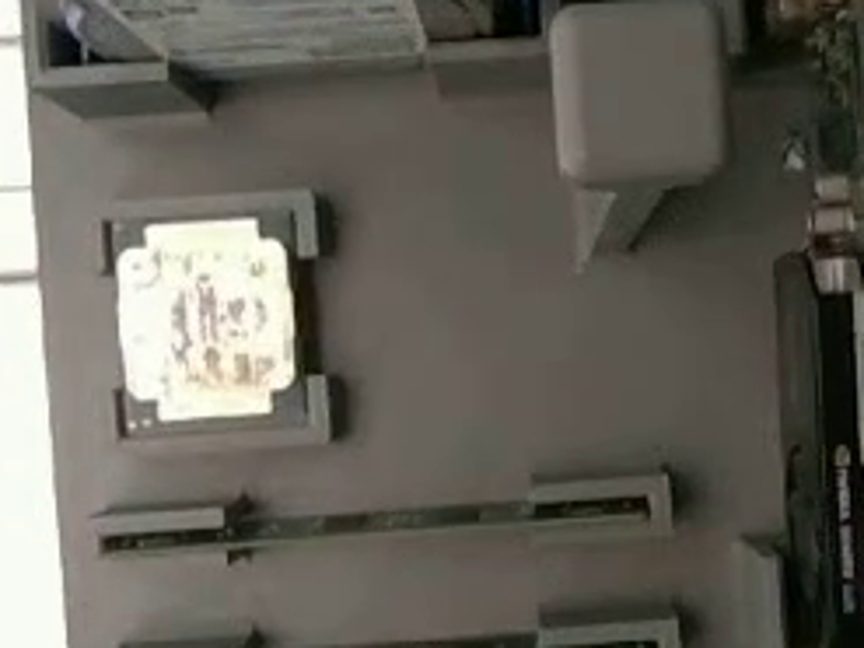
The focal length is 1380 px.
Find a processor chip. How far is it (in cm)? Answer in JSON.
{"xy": [204, 306], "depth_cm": 34.6}
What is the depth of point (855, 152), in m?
0.292
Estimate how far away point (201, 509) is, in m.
0.338
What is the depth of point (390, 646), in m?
0.360
